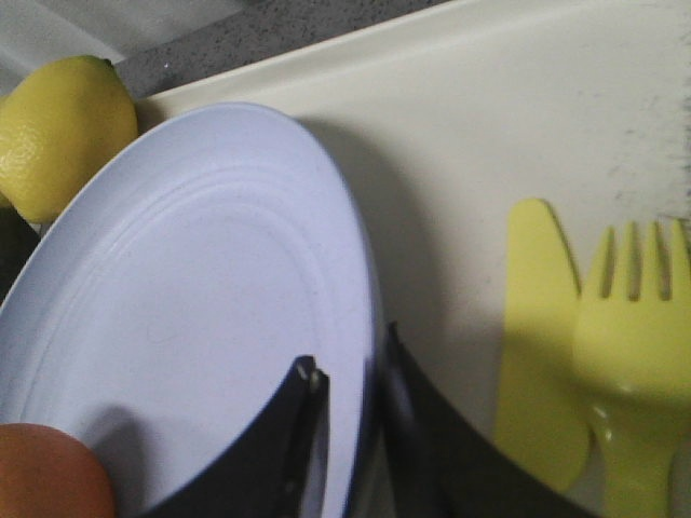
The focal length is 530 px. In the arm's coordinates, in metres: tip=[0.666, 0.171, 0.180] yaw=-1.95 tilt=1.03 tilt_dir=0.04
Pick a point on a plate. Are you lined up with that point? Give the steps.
Plate: pixel (207, 263)
Spot straight below the gripper: (355, 392)
Error right in the picture ≈ -0.085 m
Error up in the picture ≈ 0.072 m
Picture right, in the arm's axes = (cos(yaw), sin(yaw)) = (cos(-1.95), sin(-1.95)) = (-0.370, -0.929)
Picture up, in the arm's axes = (-sin(yaw), cos(yaw)) = (0.929, -0.370)
Move = error right × picture right + error up × picture up = -0.085 × (-0.370, -0.929) + 0.072 × (0.929, -0.370) = (0.098, 0.052) m
Target = tip + move = (0.666, 0.171) + (0.098, 0.052) = (0.764, 0.223) m
Distance to move = √(0.098² + 0.052²) = 0.111 m
Lined up (within 0.02 m)? 0.111 ≥ 0.02, so no
